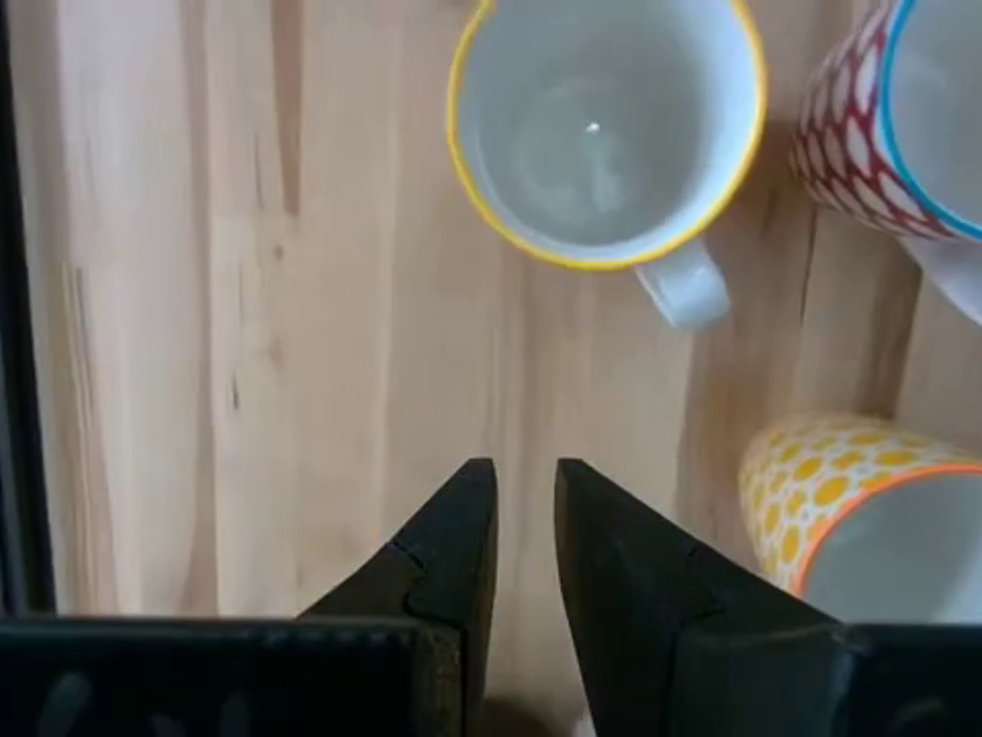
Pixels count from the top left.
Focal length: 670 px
To face the orange-patterned mug at (903, 531) head-on, the hand should translate 16.9 centimetres right and 10.0 centimetres down.
Measured sideways from the fingers, the position of the red-and-white patterned mug at (956, 146) is 16.8 centimetres right.
The estimated depth of the red-and-white patterned mug at (956, 146) from the camera is 24.2 centimetres.
The vertical component of the red-and-white patterned mug at (956, 146)'s offset from the gripper axis, in the wrist image, is 5.2 centimetres up.
Along the tool axis, the orange-patterned mug at (903, 531) sits beyond the tool tip by 14.0 centimetres.
